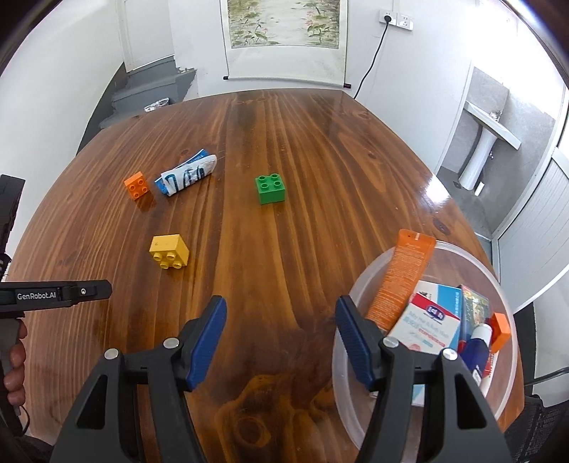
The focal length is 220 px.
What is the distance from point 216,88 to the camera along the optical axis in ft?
3.77

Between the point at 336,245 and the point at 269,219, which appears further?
the point at 269,219

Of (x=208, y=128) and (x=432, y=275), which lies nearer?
(x=432, y=275)

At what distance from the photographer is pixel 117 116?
1181 millimetres

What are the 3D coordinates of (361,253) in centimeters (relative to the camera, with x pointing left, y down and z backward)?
(-8.5, 1.0, -21.8)

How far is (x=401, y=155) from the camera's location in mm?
343

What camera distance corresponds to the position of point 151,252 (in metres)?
0.19

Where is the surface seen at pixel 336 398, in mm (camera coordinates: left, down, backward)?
(-37, 101, -114)

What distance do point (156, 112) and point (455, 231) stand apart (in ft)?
2.79

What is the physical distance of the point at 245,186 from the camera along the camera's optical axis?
0.28 m

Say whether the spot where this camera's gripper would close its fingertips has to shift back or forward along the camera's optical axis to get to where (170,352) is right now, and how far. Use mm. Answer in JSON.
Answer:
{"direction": "back", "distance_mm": 62}

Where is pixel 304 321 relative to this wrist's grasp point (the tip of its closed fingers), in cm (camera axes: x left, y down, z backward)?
(-2.0, 2.9, -4.9)

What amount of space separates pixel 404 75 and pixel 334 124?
816 mm

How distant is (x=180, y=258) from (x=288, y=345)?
0.13 m

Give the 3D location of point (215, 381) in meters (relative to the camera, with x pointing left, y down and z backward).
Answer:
(0.052, 0.111, -0.147)

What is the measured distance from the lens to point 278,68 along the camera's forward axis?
0.94 m

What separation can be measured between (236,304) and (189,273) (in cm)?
6.0

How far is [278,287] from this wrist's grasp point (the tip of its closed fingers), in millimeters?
68

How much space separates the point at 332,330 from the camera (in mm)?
172

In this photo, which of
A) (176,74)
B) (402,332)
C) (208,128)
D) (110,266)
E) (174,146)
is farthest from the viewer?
(176,74)

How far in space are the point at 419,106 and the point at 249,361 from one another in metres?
1.27

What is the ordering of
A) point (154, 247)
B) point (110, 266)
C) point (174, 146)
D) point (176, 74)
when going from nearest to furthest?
point (154, 247), point (110, 266), point (174, 146), point (176, 74)

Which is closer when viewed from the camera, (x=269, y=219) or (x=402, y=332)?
(x=402, y=332)

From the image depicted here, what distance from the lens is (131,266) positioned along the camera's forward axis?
210 millimetres

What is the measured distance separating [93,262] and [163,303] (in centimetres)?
14.2

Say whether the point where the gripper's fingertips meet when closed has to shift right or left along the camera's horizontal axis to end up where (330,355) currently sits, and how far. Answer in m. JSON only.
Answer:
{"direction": "right", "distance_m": 0.041}

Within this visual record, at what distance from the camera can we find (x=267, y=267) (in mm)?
210
